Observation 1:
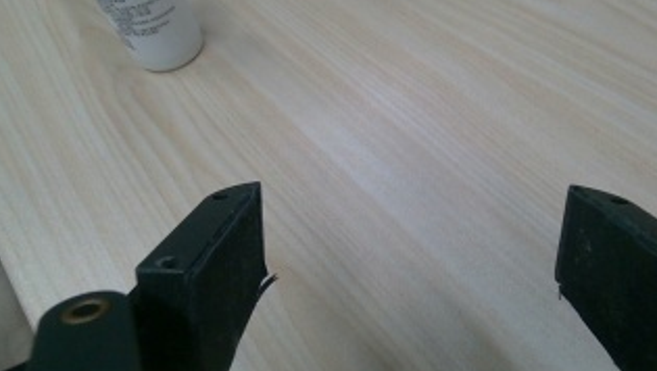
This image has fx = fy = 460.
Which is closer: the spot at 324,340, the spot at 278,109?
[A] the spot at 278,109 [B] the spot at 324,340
[B] the spot at 324,340
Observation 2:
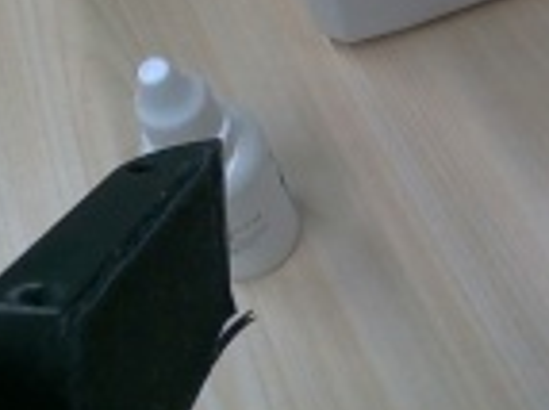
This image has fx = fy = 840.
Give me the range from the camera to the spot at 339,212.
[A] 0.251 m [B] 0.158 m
[A] 0.251 m
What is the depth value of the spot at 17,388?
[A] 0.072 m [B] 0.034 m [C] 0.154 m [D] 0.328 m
[A] 0.072 m
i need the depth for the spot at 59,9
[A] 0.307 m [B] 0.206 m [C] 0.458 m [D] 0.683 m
[A] 0.307 m
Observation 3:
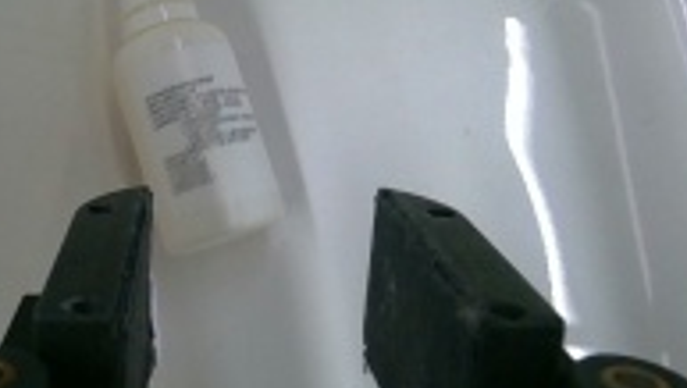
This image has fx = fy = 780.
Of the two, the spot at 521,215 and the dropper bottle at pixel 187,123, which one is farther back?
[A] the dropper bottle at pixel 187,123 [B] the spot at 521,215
[B] the spot at 521,215
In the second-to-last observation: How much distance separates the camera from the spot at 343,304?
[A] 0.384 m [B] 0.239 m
[B] 0.239 m
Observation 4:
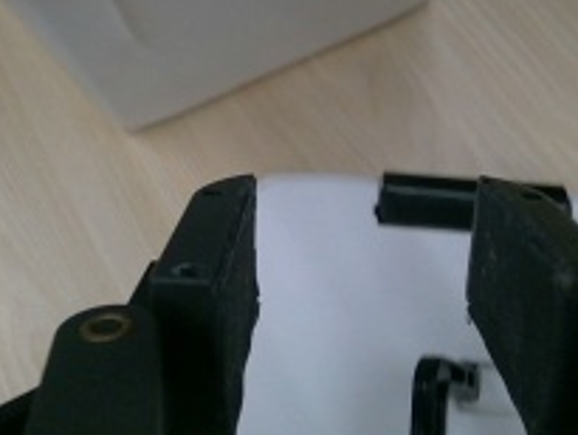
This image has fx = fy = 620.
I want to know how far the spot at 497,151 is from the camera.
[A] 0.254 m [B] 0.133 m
[A] 0.254 m
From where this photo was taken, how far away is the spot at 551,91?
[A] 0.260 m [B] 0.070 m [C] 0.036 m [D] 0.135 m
[A] 0.260 m
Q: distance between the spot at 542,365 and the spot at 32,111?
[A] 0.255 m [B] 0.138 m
[A] 0.255 m
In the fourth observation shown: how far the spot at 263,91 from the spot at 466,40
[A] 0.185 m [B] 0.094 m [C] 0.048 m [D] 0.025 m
[B] 0.094 m
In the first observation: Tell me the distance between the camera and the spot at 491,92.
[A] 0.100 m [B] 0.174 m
[B] 0.174 m
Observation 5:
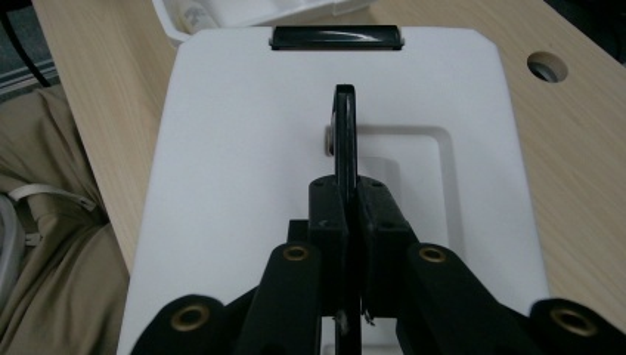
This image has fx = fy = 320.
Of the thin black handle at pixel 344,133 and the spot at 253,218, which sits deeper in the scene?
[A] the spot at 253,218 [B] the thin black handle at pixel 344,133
[A] the spot at 253,218
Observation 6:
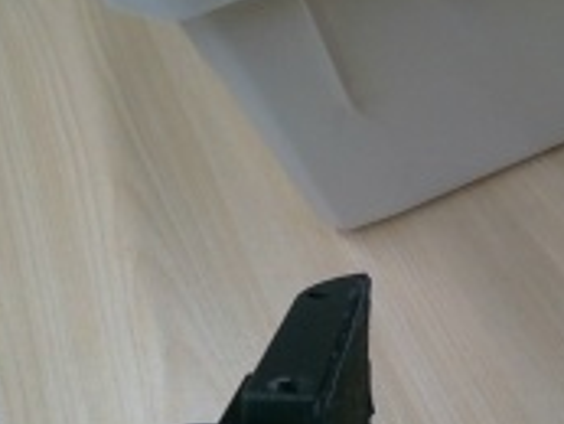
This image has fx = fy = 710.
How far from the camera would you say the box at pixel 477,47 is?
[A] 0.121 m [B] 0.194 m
[B] 0.194 m
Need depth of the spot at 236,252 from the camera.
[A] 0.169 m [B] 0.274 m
[B] 0.274 m
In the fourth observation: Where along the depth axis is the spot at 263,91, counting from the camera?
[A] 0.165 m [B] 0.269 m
[B] 0.269 m
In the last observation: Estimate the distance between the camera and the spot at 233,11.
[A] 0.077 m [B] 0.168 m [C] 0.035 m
[B] 0.168 m
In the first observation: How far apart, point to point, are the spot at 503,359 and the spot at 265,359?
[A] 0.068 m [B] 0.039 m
[A] 0.068 m
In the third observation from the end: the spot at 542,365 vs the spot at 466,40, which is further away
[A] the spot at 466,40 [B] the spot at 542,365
[A] the spot at 466,40
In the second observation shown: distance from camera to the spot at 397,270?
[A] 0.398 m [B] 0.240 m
[B] 0.240 m
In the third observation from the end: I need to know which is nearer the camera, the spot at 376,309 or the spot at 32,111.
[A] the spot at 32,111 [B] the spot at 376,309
[B] the spot at 376,309
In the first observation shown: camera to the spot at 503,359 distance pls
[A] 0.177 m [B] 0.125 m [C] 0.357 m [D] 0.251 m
[B] 0.125 m
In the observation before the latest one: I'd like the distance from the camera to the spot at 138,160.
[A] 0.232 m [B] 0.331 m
[B] 0.331 m
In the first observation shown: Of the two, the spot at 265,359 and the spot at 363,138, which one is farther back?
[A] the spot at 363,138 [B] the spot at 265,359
[A] the spot at 363,138
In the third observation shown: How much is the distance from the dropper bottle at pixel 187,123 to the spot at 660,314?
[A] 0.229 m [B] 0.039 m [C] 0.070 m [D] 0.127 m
[D] 0.127 m
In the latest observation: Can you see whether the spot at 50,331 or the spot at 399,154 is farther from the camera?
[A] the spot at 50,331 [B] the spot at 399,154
[A] the spot at 50,331
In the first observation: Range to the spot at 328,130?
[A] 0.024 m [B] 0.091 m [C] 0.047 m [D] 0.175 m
[D] 0.175 m
